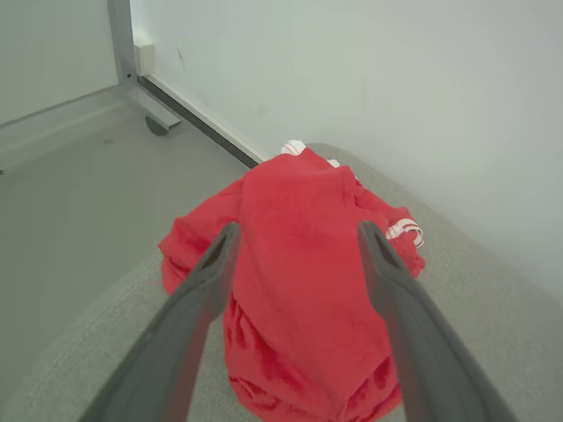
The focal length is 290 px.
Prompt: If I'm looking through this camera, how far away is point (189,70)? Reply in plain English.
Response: The estimated depth of point (189,70) from the camera is 29.3 in.

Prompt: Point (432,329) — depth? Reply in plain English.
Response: The picture puts point (432,329) at a depth of 2.4 in.

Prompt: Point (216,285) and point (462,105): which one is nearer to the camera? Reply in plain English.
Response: In this photo, of point (216,285) and point (462,105), the one closer to the camera is point (216,285).

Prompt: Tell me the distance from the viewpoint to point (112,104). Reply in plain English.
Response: The distance from the camera to point (112,104) is 29.0 in.

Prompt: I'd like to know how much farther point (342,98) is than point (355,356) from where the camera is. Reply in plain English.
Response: From the camera, point (342,98) is more distant than point (355,356) by 15.0 in.

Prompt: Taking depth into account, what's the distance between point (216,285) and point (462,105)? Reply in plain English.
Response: Measured point to point, point (216,285) and point (462,105) are 21.1 in apart.

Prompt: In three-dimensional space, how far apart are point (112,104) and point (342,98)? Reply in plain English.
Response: The distance separating point (112,104) and point (342,98) is roughly 22.6 in.

